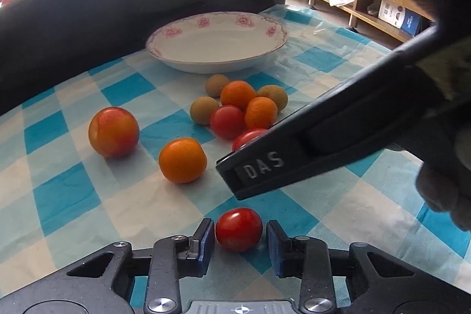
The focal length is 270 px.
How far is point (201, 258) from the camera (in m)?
0.105
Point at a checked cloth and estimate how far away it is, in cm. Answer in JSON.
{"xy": [65, 195], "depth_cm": 18.1}
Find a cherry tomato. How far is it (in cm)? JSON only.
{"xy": [238, 229], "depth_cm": 14.8}
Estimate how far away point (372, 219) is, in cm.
17.4
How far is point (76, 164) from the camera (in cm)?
20.4
